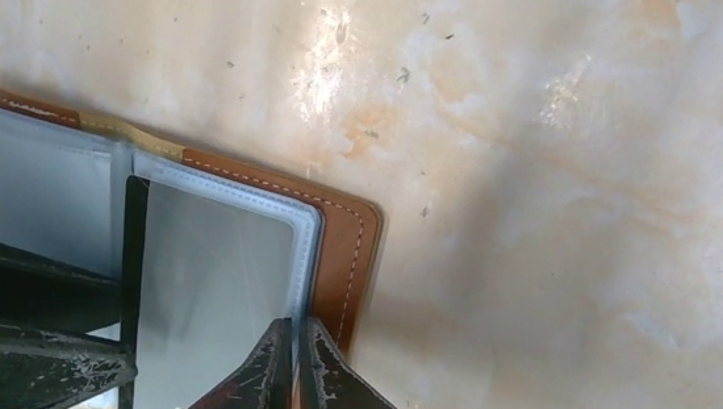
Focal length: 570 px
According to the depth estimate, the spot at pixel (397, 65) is 5.0 inches from the camera.
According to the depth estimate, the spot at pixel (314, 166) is 5.6 inches from the camera.
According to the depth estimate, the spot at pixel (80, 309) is 6.6 inches from the camera.
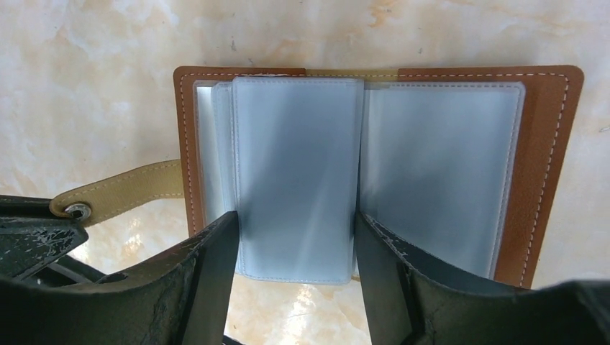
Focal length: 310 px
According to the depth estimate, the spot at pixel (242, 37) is 5.9 inches from the camera.
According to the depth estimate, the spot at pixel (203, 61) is 6.3 inches from the camera.
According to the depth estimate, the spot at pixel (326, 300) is 6.9 inches from the camera.
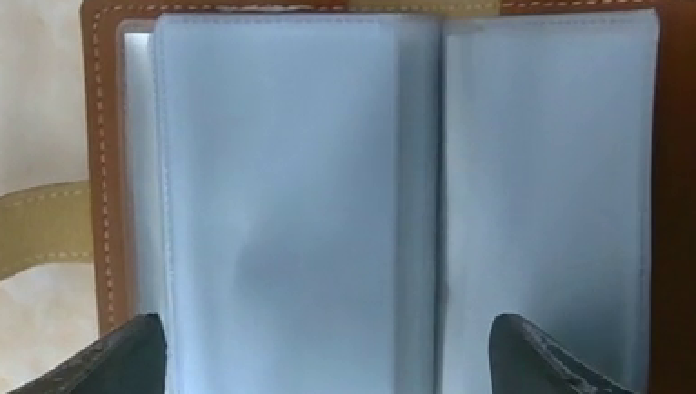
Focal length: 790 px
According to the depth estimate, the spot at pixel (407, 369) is 6.4 inches from the camera.
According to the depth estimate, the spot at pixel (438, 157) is 6.1 inches from the camera.
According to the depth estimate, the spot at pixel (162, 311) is 6.6 inches from the camera.
